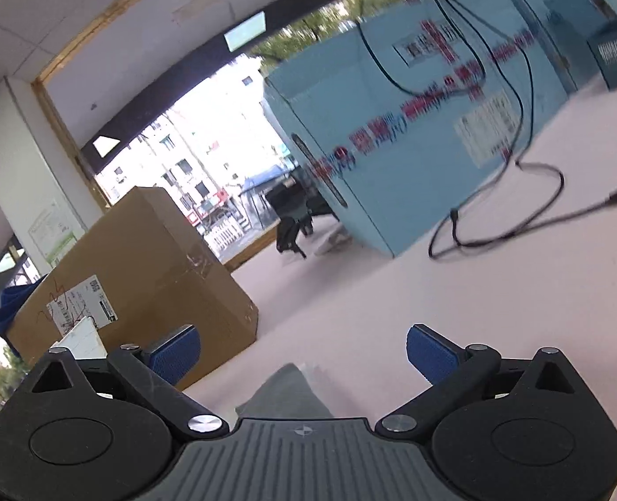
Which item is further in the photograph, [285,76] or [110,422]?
[285,76]

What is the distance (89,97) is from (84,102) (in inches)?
3.18

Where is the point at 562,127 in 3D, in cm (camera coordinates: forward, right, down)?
(38.0, 40.2, -19.3)

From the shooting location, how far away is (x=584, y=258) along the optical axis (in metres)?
0.180

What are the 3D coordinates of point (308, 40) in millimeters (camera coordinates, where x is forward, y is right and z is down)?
(3523, 9, -2615)

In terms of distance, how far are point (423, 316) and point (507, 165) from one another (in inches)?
11.75

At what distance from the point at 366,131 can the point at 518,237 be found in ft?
0.730

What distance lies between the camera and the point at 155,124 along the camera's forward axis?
3.494m

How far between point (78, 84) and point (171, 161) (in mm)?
1592

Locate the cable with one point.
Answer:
(523,227)

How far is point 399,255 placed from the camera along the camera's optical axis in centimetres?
40.2

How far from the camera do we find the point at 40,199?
1450 millimetres

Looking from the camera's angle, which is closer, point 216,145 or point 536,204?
point 536,204

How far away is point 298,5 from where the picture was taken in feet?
10.514

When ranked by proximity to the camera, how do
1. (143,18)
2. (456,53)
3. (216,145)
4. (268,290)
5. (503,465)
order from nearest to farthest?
(503,465) < (456,53) < (268,290) < (143,18) < (216,145)

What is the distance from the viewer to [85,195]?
67.79 inches

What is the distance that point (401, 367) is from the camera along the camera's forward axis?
0.756ft

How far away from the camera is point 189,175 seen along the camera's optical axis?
3744 millimetres
